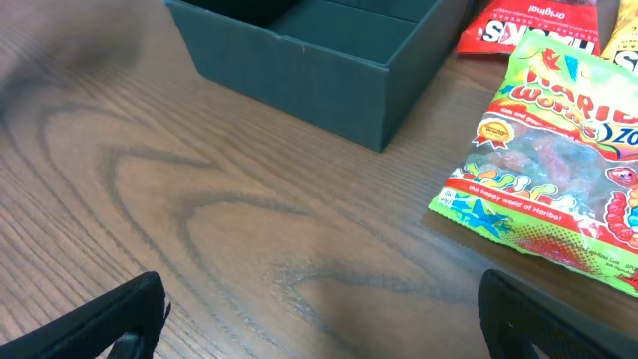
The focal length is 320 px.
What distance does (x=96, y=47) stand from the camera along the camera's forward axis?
378 millimetres

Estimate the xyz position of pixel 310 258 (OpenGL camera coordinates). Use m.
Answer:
(-0.004, -0.053, -0.210)

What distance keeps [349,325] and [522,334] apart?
12.5 centimetres

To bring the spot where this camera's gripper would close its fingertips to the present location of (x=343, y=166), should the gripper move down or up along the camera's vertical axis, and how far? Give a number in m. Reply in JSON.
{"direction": "up", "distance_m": 0.044}

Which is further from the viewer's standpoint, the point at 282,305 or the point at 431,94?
the point at 431,94

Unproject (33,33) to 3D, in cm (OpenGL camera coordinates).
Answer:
(-36.1, 18.4, -40.9)

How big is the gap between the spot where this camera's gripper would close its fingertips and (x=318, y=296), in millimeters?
108

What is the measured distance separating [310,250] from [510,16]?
28.1 cm

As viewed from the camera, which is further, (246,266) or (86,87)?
(86,87)

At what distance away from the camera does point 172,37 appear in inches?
14.77

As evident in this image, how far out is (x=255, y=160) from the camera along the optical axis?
0.857ft

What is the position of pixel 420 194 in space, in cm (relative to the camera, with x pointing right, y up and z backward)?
(7.4, -1.2, -23.0)

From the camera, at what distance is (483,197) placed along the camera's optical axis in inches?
8.11

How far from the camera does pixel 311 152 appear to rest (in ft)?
0.855

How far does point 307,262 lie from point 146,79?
264 mm

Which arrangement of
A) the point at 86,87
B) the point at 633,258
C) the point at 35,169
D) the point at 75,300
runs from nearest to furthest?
1. the point at 633,258
2. the point at 75,300
3. the point at 35,169
4. the point at 86,87

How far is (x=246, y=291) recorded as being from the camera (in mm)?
202

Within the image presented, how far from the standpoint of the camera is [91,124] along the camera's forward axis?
30.3 centimetres

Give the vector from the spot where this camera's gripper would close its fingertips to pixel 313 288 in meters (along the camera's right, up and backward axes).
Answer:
(-0.001, -0.034, -0.104)

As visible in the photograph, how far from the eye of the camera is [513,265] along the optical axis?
196 millimetres

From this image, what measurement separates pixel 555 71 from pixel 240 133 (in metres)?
0.257

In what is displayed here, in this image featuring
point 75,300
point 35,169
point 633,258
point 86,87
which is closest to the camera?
point 633,258

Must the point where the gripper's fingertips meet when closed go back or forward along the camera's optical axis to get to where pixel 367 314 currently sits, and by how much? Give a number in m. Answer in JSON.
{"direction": "forward", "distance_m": 0.093}

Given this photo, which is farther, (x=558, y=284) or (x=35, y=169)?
(x=35, y=169)

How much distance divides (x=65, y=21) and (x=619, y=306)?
61.9 cm

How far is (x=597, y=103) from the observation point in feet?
0.785

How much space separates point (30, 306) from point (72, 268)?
0.099ft
